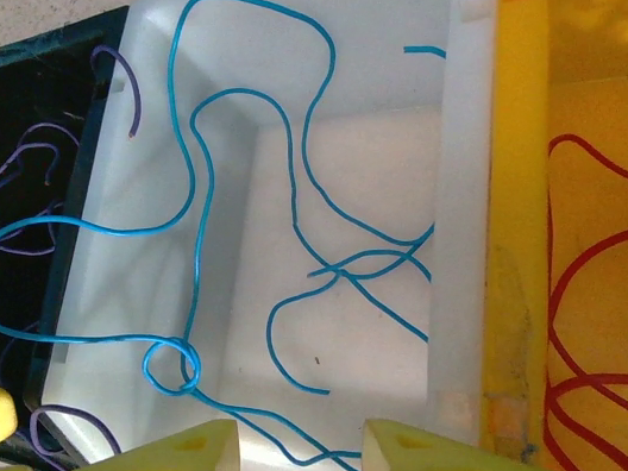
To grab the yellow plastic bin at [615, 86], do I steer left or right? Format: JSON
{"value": "right"}
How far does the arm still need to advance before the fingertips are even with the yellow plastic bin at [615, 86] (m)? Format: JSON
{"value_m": 0.097}
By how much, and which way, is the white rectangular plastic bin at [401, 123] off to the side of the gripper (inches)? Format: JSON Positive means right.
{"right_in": 1.7}
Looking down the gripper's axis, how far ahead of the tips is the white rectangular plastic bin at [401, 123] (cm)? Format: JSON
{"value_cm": 12.9}
